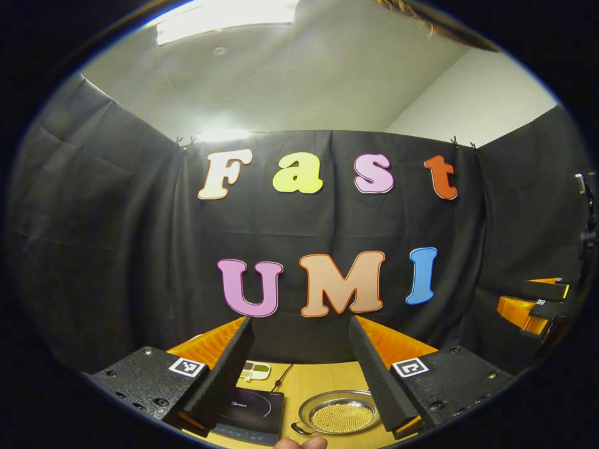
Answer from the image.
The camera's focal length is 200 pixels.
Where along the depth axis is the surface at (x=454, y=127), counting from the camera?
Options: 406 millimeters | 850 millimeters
850 millimeters

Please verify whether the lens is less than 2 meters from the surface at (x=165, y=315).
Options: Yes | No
Yes

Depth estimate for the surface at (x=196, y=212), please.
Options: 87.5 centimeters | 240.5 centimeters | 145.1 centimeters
87.5 centimeters

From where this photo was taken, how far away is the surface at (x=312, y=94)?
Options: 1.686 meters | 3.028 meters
1.686 meters

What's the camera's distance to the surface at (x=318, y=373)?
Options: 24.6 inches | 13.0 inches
24.6 inches

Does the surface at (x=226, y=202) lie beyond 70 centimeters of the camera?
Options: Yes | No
Yes

